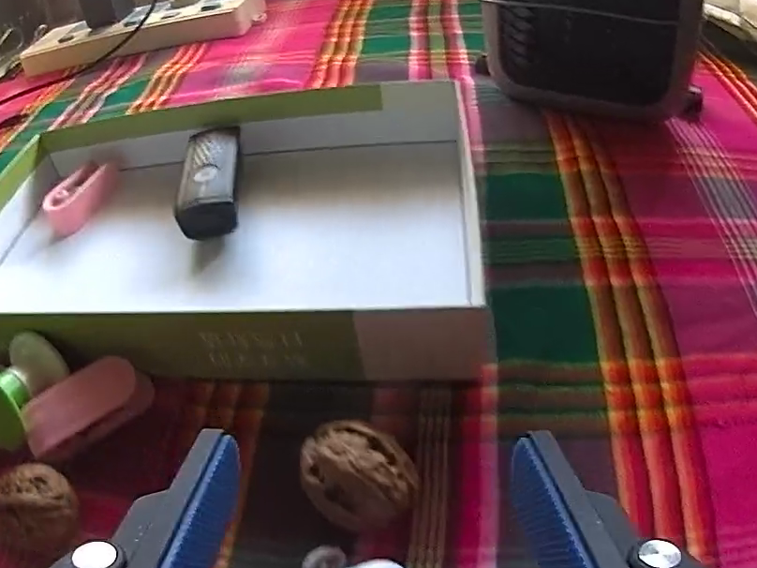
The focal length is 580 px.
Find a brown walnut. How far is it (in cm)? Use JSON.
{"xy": [359, 472], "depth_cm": 13.9}
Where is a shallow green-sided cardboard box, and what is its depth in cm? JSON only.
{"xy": [430, 328], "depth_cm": 16.4}
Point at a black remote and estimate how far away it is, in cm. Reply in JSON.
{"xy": [207, 184], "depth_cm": 23.9}
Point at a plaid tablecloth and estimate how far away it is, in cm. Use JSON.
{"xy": [702, 267], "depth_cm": 20.5}
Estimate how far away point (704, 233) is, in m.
0.219
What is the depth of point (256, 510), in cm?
16.1
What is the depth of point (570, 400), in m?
0.174
